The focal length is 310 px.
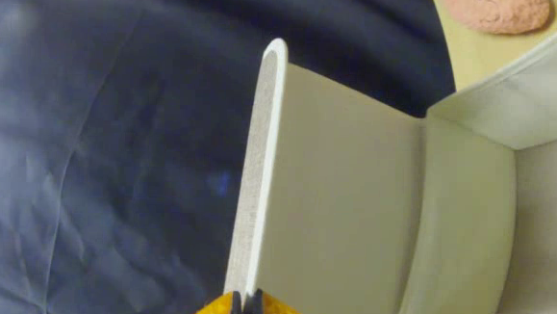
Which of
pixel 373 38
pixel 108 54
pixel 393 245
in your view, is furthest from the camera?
pixel 373 38

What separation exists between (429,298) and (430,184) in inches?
4.03

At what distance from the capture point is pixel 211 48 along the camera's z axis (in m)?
0.548

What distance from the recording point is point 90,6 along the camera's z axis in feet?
1.697

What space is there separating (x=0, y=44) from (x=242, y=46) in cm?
55.4

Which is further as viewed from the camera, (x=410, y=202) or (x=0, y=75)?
(x=0, y=75)

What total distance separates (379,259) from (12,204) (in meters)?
0.592

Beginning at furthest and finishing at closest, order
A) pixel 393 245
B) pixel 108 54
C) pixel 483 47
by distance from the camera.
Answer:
pixel 108 54
pixel 483 47
pixel 393 245

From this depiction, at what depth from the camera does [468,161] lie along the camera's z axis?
243 mm

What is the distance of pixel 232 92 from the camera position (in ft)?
1.767

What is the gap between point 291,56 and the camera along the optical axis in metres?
0.582

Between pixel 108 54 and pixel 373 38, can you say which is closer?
pixel 108 54

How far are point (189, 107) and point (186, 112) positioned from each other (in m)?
0.011

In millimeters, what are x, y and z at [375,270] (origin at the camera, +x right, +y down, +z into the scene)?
(68, 87, 196)

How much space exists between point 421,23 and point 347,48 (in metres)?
0.234

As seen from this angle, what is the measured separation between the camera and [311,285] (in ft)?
0.570

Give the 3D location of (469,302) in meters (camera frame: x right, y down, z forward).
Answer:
(0.178, 0.146, 0.218)

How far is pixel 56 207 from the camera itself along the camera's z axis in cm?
43.7

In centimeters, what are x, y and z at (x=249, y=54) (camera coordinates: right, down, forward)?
(-5.0, -22.0, 56.0)

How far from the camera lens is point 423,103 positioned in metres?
0.682

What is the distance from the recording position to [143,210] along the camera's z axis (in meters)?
0.468

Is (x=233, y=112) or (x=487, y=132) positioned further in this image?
(x=233, y=112)

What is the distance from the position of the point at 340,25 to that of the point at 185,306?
705mm
